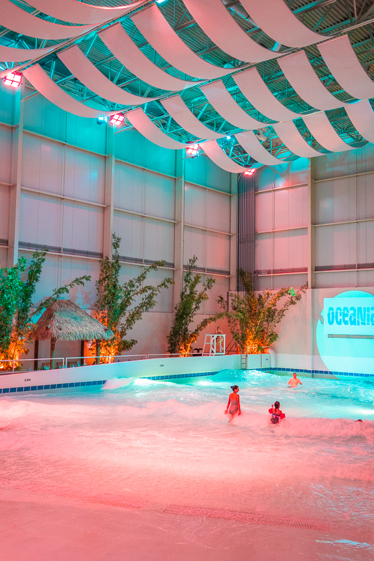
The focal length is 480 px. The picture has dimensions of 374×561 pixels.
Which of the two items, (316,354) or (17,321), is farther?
(316,354)

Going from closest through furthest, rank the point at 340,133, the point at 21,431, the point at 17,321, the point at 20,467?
the point at 20,467
the point at 21,431
the point at 17,321
the point at 340,133

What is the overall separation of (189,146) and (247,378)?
8883 millimetres

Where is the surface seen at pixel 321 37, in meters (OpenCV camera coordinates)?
(2.78, -5.05, 9.91)

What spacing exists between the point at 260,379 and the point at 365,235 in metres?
7.14

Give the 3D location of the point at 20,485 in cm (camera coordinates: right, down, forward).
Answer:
(-195, 239, 559)

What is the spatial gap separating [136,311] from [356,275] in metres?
8.92

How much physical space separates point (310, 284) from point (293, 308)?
3.99 ft

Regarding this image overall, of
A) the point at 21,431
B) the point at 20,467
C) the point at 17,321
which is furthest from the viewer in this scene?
the point at 17,321

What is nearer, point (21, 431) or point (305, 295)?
point (21, 431)

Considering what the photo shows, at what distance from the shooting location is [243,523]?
4215 millimetres

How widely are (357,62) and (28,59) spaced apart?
772cm

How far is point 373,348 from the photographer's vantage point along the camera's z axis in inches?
709

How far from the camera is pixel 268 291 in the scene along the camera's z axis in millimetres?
20438

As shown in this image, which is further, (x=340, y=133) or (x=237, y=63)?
(x=340, y=133)

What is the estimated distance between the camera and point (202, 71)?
11.4 metres

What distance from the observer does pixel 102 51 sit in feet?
48.9

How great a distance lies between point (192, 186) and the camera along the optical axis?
21578 millimetres

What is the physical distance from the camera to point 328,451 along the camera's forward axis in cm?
781

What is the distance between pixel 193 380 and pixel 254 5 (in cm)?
1217

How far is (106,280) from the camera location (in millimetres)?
17172

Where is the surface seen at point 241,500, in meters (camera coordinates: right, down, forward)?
(0.61, 2.47, 5.38)

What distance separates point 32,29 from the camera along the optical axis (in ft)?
32.5
